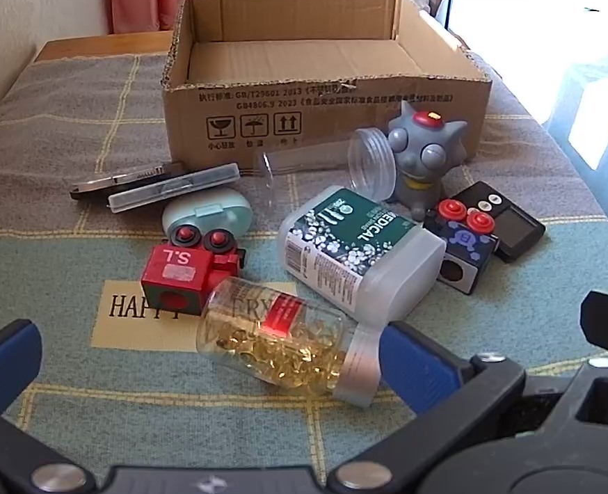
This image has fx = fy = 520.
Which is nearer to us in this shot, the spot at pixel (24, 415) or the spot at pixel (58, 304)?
the spot at pixel (24, 415)
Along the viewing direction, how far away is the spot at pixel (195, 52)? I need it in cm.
~53.4 centimeters
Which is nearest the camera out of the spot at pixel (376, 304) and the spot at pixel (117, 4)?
the spot at pixel (376, 304)
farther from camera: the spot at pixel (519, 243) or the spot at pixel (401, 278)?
the spot at pixel (519, 243)
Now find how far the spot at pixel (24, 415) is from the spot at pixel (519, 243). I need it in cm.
~33.5 centimeters
